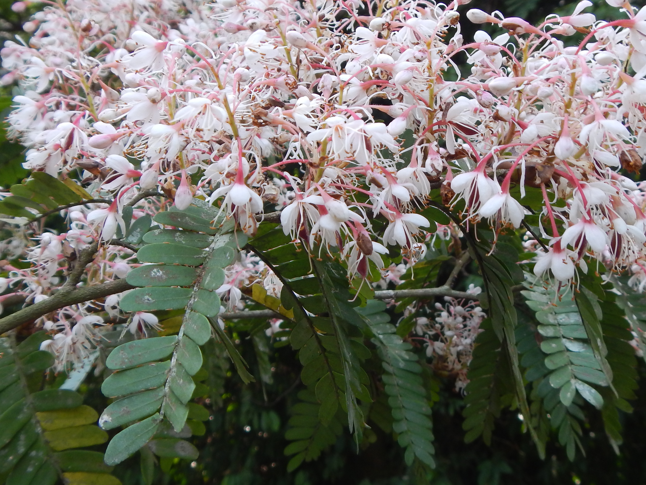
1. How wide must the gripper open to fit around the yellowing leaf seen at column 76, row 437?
1.0 centimeters
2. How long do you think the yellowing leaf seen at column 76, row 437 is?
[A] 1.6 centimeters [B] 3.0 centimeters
B
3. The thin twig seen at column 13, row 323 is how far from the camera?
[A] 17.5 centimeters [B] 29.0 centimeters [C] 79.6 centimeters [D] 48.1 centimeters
B
